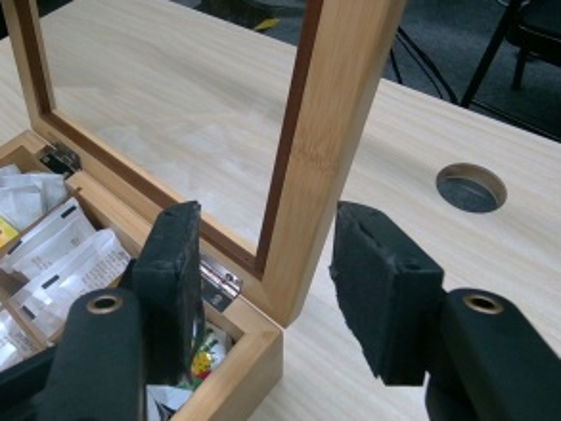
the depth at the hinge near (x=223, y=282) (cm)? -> 20.5 centimetres
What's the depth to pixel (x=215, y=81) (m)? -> 0.170 metres
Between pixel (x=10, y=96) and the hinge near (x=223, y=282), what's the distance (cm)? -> 37.5 centimetres
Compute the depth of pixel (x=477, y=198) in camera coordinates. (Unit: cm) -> 34.0 centimetres
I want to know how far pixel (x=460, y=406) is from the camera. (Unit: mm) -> 71 millimetres
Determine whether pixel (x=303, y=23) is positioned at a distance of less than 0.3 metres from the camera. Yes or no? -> yes
